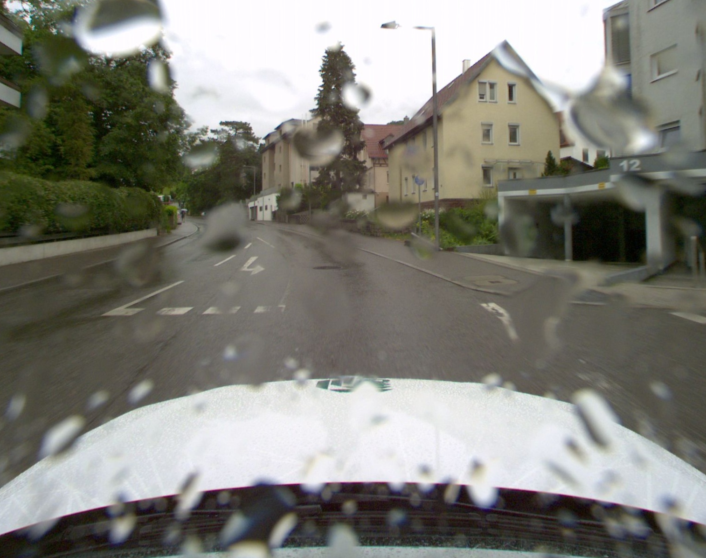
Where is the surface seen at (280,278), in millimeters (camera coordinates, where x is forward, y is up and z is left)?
(10590, 26, 1690)

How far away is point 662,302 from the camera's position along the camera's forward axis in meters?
6.86

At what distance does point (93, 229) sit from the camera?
17.0 metres

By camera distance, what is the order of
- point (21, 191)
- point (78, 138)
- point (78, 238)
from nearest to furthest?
point (21, 191), point (78, 238), point (78, 138)

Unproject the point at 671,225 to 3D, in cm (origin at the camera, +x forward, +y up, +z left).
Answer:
(1444, 171, -1012)

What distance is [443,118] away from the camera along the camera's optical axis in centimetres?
2861

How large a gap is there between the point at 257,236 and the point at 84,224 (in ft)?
44.3

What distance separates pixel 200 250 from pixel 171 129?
12.7 metres

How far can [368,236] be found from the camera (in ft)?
84.6

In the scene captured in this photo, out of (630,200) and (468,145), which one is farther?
(468,145)

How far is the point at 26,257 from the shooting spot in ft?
43.0

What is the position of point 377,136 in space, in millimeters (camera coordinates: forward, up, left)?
(49944, 15952, -2760)

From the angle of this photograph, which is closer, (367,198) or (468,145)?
(468,145)

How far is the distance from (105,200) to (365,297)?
13897 millimetres

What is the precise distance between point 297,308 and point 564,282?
5004 mm

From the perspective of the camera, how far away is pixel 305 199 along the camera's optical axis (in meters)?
50.2

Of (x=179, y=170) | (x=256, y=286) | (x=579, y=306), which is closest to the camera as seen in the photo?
(x=579, y=306)

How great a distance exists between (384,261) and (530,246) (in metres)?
10.1

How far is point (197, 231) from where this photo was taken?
36590mm

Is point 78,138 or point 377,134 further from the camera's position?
point 377,134

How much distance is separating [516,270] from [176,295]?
741cm

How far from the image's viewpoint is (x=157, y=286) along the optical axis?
10020 mm

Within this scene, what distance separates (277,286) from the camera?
31.6 ft
